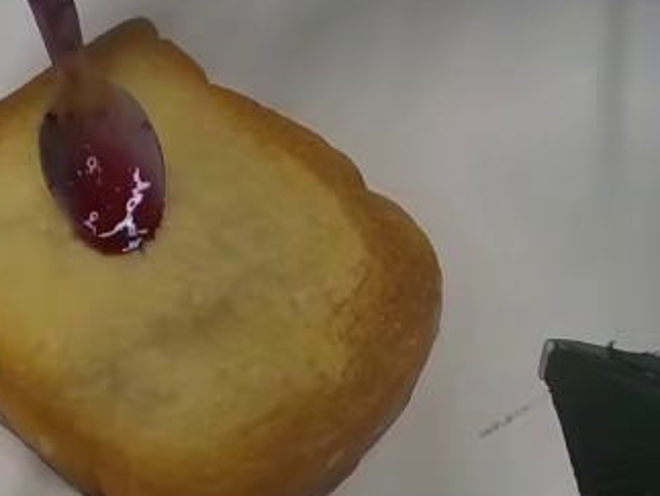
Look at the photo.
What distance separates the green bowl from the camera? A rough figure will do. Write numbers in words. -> Green bowl not visible
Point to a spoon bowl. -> 99,170
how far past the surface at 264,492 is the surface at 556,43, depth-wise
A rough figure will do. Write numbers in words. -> Twelve centimetres
